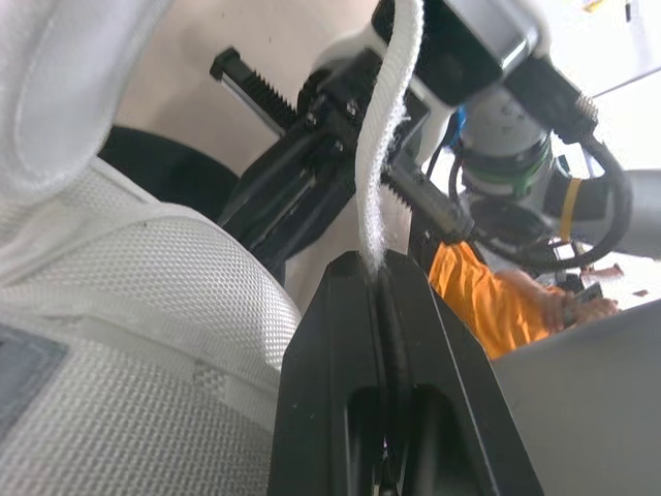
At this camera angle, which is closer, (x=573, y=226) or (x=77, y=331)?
(x=77, y=331)

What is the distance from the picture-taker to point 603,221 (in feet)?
0.907

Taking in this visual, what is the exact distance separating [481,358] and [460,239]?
9.8 centimetres

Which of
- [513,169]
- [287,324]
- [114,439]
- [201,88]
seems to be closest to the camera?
[114,439]

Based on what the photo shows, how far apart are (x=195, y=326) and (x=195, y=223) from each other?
2.7 centimetres

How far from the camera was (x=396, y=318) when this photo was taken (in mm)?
66

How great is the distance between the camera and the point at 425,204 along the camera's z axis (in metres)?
0.153

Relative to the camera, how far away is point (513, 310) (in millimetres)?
983

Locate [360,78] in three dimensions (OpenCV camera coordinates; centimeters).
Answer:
(1.1, -5.9, 14.5)

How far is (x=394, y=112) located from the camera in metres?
0.083

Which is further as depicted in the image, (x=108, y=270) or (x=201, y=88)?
(x=201, y=88)

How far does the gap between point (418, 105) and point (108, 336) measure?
121 mm

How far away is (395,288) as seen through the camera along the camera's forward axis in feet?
0.238

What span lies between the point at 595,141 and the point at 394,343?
0.109m

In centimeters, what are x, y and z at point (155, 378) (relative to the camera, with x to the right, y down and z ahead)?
(-2.9, 2.2, 6.7)

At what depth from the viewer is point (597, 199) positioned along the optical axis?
275mm

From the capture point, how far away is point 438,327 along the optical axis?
0.212 feet
